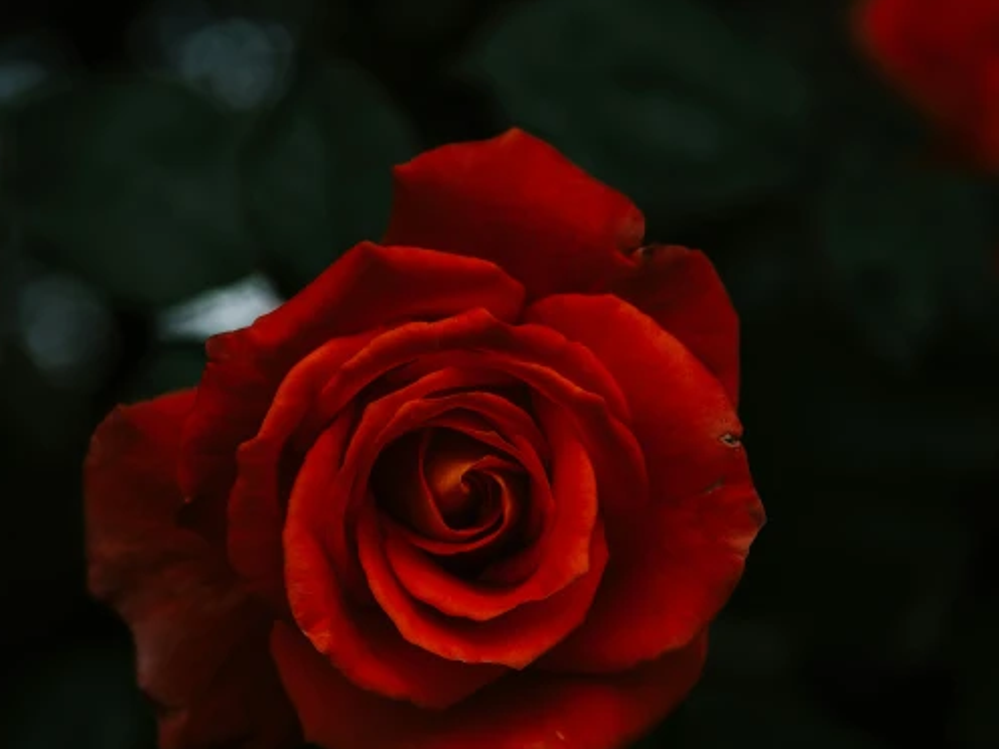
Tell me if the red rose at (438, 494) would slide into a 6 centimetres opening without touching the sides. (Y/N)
N
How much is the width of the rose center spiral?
About 2.1 centimetres, judging by the image.
